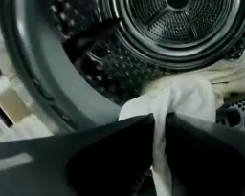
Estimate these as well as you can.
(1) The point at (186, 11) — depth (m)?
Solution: 0.433 m.
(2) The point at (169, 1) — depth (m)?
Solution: 0.433 m.
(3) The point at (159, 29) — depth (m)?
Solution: 0.515 m.
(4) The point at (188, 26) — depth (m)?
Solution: 0.463 m.
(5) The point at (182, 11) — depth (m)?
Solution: 0.437 m.
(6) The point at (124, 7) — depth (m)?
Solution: 0.495 m.
